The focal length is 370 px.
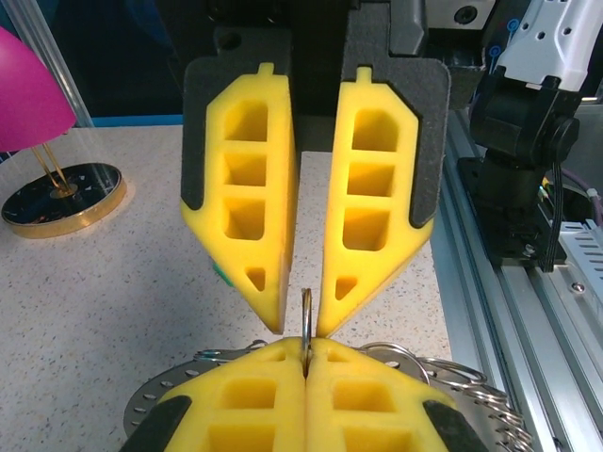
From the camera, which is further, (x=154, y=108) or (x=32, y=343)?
(x=154, y=108)

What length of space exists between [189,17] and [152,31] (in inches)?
27.05

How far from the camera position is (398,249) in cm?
8.6

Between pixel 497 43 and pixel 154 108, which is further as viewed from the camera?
pixel 154 108

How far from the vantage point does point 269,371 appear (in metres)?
0.07

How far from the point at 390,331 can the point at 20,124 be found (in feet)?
1.25

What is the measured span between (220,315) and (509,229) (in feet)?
1.01

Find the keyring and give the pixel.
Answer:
(306, 318)

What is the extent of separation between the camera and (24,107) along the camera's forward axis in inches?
12.88

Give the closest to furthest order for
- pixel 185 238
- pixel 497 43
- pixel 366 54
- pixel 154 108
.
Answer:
pixel 366 54
pixel 185 238
pixel 497 43
pixel 154 108

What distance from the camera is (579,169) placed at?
0.48 meters

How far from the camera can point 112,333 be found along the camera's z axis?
0.34m

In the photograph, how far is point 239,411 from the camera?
0.06 m

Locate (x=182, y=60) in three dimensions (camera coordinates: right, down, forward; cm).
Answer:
(-3.6, -5.0, 11.1)

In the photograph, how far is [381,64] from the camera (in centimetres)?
8.8

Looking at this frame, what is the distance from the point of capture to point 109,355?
322 mm

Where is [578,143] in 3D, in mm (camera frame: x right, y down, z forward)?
(407, -120, 531)

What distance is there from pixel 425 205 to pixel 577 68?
1.066 feet
